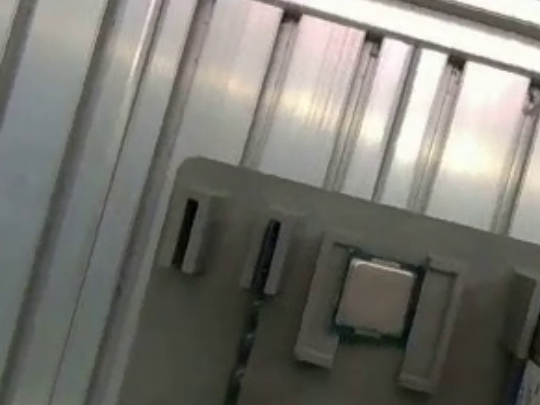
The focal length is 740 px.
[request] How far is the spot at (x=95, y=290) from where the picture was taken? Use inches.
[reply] 14 in
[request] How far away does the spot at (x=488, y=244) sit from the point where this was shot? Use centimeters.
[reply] 32 cm
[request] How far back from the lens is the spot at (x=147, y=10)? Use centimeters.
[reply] 36 cm
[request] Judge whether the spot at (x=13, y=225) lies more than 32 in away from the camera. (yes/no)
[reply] No
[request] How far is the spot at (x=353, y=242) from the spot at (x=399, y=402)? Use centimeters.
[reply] 7 cm
